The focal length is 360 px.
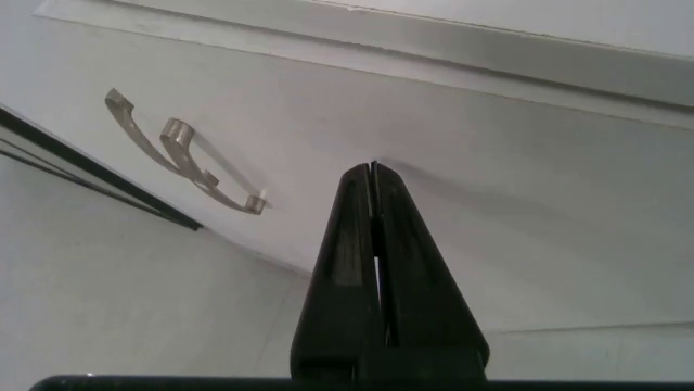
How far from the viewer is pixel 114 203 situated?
101.7 centimetres

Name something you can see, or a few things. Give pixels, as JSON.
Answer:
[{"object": "handles", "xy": [201, 168]}]

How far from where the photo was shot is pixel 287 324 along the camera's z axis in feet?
2.672

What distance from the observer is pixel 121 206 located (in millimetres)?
1011
